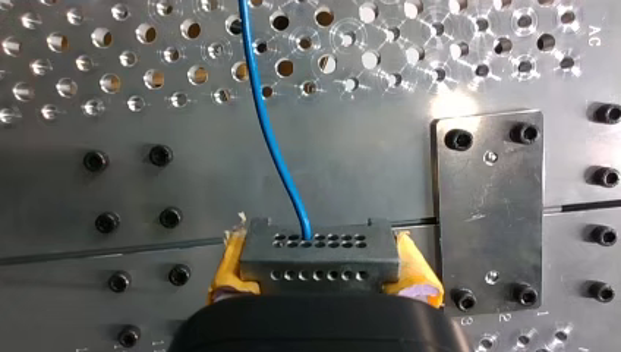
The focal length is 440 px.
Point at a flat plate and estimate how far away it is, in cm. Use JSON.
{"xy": [488, 210], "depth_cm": 21.4}
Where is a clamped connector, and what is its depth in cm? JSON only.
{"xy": [318, 254], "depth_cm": 11.2}
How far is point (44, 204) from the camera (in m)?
0.213
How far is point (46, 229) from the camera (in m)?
0.216
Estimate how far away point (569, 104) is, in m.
0.209
